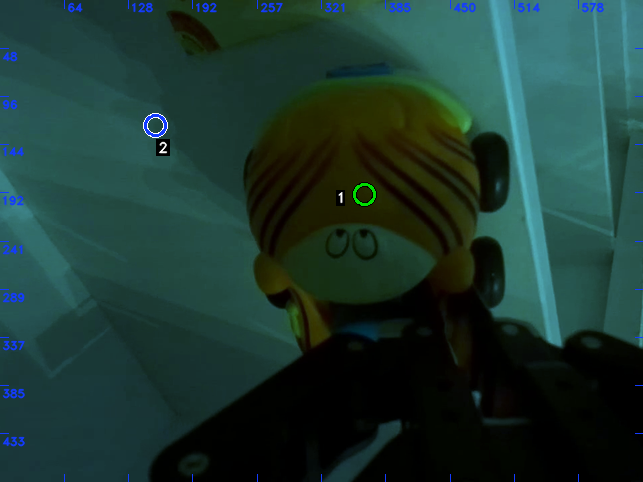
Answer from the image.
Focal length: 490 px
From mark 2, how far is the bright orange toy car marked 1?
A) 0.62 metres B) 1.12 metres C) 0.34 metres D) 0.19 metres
D

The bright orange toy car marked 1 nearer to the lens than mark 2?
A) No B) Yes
B

